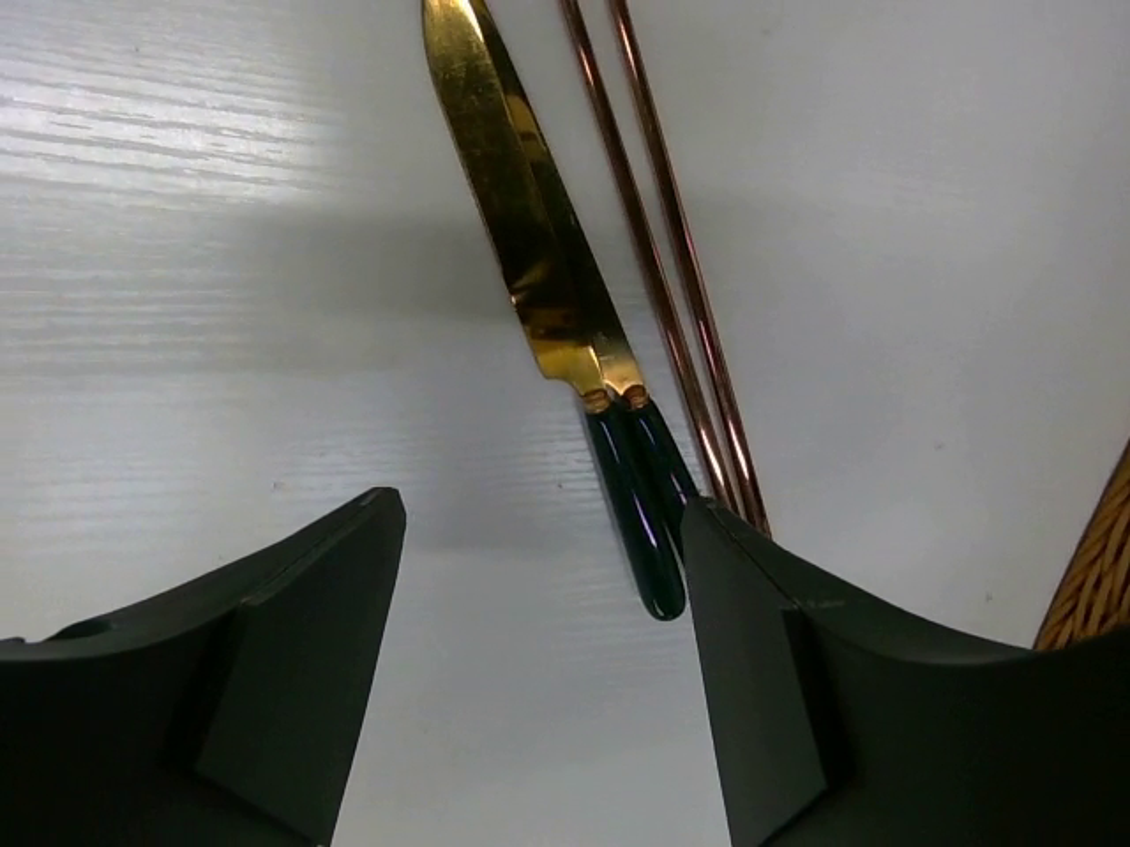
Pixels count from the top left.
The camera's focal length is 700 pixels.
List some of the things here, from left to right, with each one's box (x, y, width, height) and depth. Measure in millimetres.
- gold knife: [422, 0, 275, 619]; 181 mm
- copper metal chopstick: [561, 0, 209, 535]; 226 mm
- brown wicker basket: [1036, 445, 94, 204]; 278 mm

